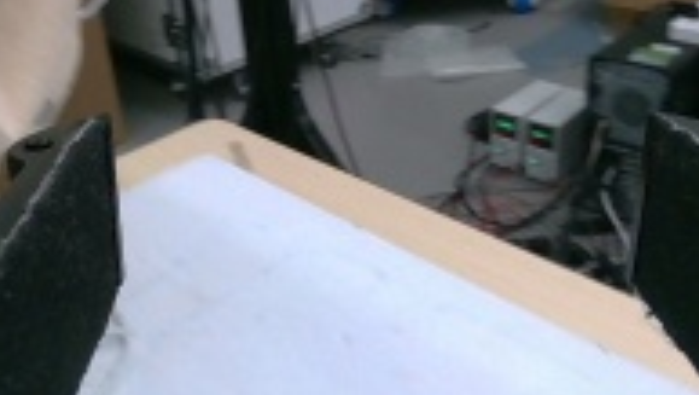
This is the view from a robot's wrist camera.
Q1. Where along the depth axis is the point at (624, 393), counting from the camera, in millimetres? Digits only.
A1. 445

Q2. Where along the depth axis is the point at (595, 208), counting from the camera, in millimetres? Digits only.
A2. 1697

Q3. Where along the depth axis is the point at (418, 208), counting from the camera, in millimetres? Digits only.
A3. 651

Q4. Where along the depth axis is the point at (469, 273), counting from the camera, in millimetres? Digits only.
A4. 576

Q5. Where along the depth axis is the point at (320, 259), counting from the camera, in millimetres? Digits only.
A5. 567

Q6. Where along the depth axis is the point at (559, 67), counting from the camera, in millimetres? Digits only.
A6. 2508

